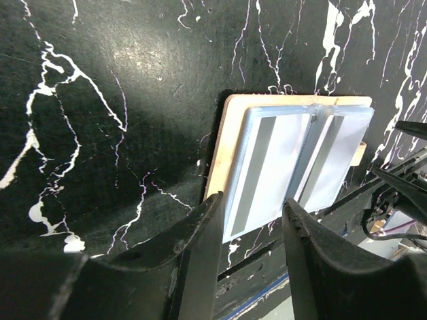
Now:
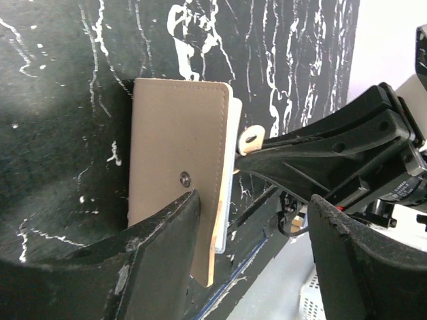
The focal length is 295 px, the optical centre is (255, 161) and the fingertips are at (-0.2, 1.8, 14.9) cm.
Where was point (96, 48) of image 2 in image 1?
[251, 3]
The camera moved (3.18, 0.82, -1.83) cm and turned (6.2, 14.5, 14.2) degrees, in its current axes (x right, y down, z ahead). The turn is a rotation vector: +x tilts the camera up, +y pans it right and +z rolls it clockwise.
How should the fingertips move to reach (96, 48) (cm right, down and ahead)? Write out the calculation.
Same point in image 1: (251, 3)
Lens distortion: small
Corrected for the turn = (251, 3) rotated by (-6.2, -14.5, -14.2) degrees = (142, 50)
Disparity in x = 142 - 96 = 46 px
Pixels from centre = 142 - 255 = -113 px
Depth = (focal length × move right - pixels from centre × move ahead) / disparity = (295 × 3.18 - (-113) × (-1.83)) / 46 = (938.1 - 206.79) / 46 = 731.31 / 46 = 15.9 cm
Right of the camera ≈ -8.7 cm
Down from the camera ≈ -6.2 cm
From the fingertips = (right, down, depth) - fingertips = (-8.7, -6.2, 15.9) - (-0.2, 1.8, 14.9) = (-8.5, -8.0, 1.0) cm
Would closing now pinch that exact spot? no
